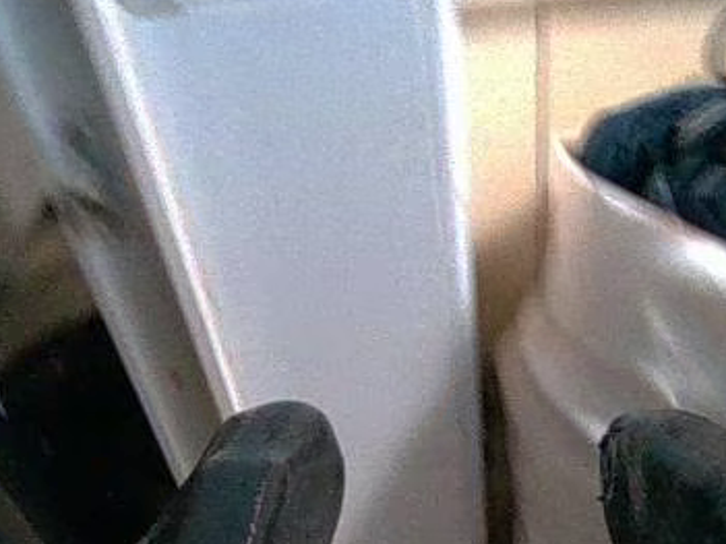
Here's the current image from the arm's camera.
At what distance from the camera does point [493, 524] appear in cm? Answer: 54.4cm
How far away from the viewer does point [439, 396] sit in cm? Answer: 45.8cm
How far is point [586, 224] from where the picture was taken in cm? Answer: 40.7cm
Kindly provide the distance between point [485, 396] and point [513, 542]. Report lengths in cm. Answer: 13.1cm
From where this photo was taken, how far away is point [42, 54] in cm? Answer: 35.7cm
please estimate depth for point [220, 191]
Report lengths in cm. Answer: 37.6cm
